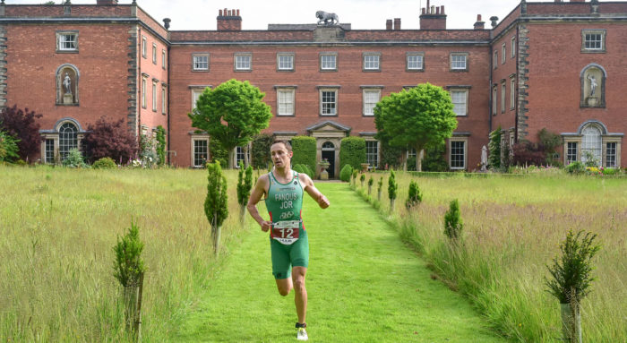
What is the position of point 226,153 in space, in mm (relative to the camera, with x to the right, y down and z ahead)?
(-6297, -1292, 39094)

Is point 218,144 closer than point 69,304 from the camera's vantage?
No

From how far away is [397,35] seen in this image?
39.2 m

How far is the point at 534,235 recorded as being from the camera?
787 centimetres

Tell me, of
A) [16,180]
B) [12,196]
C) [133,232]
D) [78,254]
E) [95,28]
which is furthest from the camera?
[95,28]

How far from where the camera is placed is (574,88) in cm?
3256

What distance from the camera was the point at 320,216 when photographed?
14.8 m

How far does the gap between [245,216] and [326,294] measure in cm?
606

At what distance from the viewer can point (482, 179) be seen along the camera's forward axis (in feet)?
75.2

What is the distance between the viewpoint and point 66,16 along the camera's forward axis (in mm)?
33312

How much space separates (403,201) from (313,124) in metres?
24.3

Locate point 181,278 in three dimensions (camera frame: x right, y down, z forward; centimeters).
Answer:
(-162, 131, 664)

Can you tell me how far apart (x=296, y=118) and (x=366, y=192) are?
60.3 ft

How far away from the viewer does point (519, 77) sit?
1280 inches

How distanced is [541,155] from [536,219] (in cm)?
2397

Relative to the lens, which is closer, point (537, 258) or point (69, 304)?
point (69, 304)

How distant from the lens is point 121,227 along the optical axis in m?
8.74

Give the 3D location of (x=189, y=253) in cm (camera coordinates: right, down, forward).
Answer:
(-173, 115, 757)

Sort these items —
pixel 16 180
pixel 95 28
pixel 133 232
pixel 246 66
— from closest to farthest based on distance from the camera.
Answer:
pixel 133 232
pixel 16 180
pixel 95 28
pixel 246 66

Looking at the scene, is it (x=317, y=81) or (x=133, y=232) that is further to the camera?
(x=317, y=81)

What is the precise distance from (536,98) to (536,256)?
2834 centimetres

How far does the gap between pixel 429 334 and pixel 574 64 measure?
31756mm

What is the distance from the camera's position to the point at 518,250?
23.5ft
